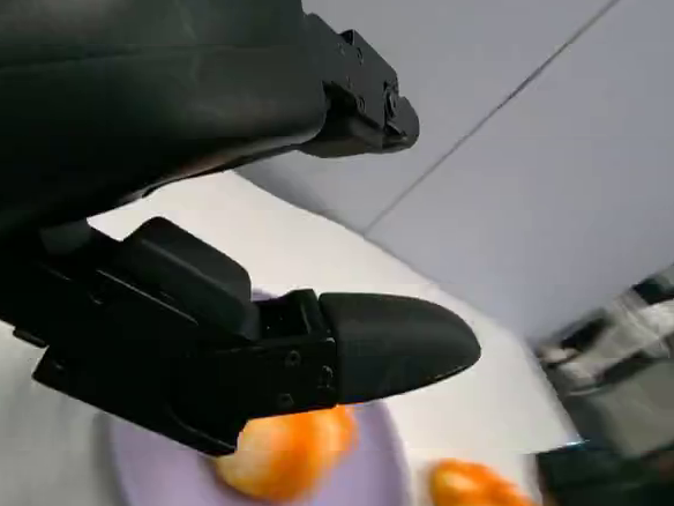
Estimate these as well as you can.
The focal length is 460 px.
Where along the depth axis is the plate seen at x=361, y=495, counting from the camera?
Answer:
The plate seen at x=361, y=495 sits about 27.1 centimeters away.
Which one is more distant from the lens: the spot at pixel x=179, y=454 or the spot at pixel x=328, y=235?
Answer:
The spot at pixel x=328, y=235 is the more distant one.
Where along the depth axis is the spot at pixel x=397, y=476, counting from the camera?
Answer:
It's about 29.2 centimeters away.
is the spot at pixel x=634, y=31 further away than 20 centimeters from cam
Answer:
Yes
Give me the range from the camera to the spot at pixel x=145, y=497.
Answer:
The depth is 19.8 centimeters.
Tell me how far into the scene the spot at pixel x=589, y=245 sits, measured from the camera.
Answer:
That's 53.6 centimeters.
